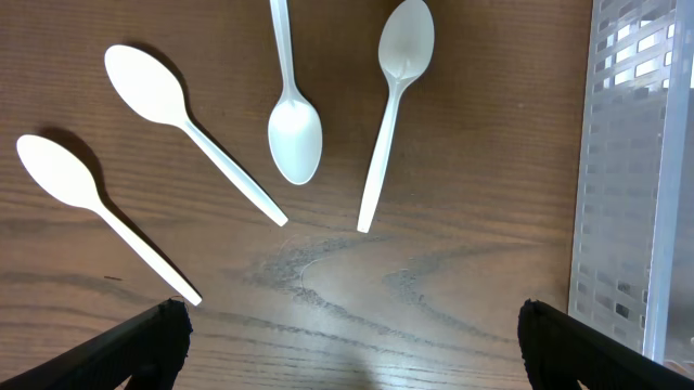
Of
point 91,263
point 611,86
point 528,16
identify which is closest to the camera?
point 611,86

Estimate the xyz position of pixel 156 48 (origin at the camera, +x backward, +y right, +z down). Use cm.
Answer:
(-25.3, -14.0, -10.7)

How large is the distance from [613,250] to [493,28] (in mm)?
164

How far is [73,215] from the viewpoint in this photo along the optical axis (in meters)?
0.262

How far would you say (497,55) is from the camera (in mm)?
246

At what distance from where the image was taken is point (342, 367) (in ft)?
0.863

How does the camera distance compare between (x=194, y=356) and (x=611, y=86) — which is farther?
(x=194, y=356)

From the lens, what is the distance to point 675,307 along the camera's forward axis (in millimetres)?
250

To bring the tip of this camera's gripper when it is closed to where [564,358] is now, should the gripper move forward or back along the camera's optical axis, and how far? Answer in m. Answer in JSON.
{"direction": "back", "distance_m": 0.019}

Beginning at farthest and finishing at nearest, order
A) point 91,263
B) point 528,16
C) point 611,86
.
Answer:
point 91,263 → point 528,16 → point 611,86

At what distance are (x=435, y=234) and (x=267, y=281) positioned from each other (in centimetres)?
12.8

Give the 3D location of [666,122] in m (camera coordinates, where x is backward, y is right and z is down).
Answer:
(-0.165, 0.150, -0.034)

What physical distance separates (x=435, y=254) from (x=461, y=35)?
0.513 ft

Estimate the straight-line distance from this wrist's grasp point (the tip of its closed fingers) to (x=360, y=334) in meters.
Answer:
0.180

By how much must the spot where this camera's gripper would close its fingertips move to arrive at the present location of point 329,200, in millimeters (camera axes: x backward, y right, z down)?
(-160, -14, -30)

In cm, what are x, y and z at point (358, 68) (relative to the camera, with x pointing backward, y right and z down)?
(-24.9, 0.6, -9.0)

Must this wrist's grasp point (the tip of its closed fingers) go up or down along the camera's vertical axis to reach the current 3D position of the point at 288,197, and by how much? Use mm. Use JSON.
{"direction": "up", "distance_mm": 32}

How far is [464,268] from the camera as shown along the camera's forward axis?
25.6 centimetres

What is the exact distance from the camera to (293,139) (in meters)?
0.246

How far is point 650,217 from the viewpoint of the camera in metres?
0.172

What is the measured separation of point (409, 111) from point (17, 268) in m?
0.318

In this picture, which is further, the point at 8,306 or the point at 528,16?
the point at 8,306

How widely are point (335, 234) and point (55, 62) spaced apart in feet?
0.791

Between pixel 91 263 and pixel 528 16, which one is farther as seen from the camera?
pixel 91 263

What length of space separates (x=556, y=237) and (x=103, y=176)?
0.335 metres

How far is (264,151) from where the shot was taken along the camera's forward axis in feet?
0.835

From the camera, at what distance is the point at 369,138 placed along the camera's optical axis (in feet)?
0.826
